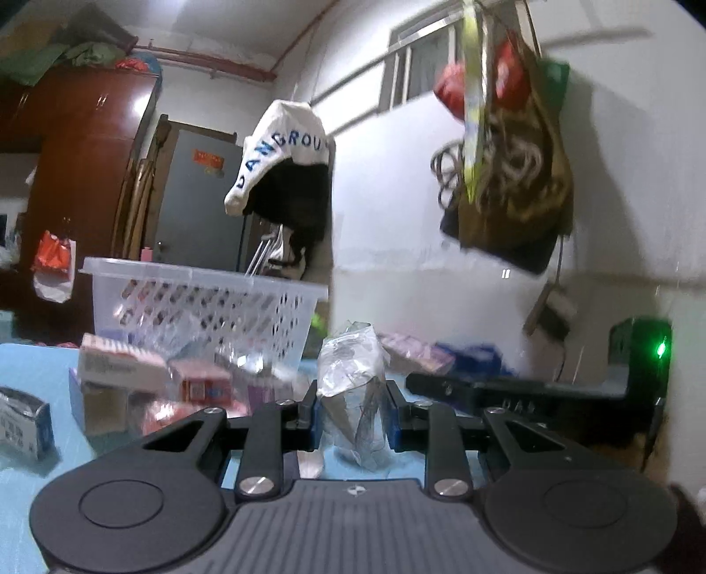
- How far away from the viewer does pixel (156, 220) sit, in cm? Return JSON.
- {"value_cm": 227.2}
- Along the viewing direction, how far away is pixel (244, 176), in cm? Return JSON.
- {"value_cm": 121.2}
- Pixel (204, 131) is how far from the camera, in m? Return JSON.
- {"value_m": 2.478}
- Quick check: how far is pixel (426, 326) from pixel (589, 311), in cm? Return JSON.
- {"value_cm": 50.0}
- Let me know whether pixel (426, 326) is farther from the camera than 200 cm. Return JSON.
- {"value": false}
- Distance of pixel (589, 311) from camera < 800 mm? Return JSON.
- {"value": true}
